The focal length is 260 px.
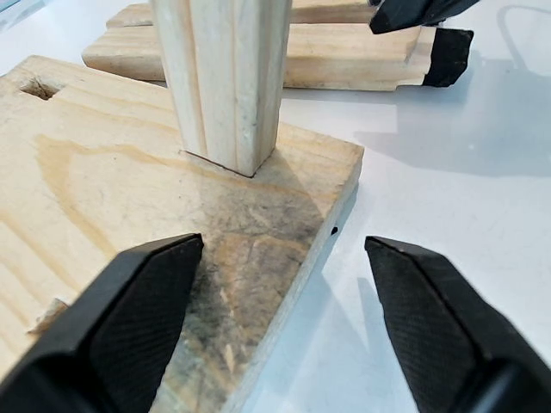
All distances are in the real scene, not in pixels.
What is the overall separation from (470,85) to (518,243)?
0.414 feet

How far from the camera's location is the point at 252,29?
79 millimetres

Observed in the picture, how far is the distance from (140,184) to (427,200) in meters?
0.143

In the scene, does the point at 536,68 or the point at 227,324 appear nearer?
the point at 227,324

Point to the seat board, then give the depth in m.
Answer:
[102,172], 0.129 m

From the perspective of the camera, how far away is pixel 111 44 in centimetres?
21.7

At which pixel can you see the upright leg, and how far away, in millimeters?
(225,77), 91 millimeters

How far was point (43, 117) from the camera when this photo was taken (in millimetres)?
151

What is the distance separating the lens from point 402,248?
7.8 cm

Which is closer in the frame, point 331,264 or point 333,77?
point 331,264

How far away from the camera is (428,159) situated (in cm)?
15.3

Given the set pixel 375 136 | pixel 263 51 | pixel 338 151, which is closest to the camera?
pixel 263 51

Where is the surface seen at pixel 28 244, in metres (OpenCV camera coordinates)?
(-0.109, 0.009, 0.112)

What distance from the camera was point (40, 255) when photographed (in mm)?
109

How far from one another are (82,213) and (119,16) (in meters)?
0.234

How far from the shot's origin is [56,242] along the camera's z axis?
0.111 metres

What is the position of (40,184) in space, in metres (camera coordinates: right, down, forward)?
(-0.116, -0.019, 0.125)

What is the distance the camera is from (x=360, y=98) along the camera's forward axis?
186mm

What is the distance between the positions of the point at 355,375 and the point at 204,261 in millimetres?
72
